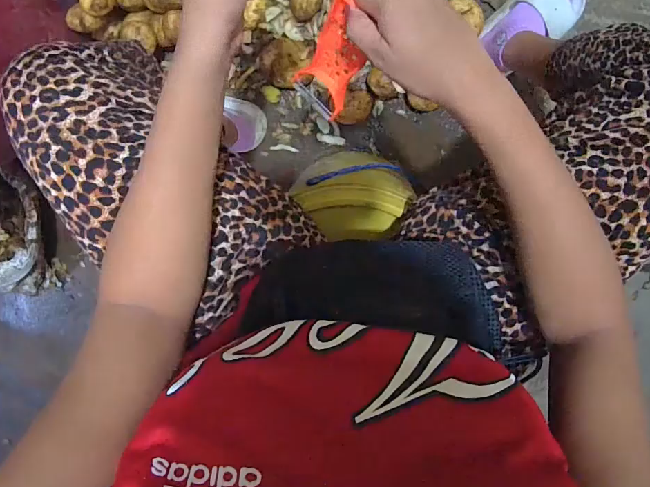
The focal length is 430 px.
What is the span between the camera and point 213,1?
0.791ft

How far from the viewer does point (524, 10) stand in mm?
540

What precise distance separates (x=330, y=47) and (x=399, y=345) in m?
0.247

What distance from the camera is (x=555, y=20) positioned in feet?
1.743

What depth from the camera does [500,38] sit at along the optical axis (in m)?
0.553

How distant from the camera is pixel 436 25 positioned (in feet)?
0.832

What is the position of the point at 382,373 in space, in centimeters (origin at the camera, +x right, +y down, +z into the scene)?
(3.4, 7.1, 22.7)

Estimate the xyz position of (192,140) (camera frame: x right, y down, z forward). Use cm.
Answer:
(-9.1, -7.2, 28.1)

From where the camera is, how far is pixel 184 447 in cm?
18.7

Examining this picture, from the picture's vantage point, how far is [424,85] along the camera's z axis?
27.3 cm

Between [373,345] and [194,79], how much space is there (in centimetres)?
20.6

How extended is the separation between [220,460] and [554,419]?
0.239 m

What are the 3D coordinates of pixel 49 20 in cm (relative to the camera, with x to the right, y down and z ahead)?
(-43.5, -36.7, 51.9)

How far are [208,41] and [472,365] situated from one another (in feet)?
0.865

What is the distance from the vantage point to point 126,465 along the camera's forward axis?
0.174 m

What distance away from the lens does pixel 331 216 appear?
0.494 meters
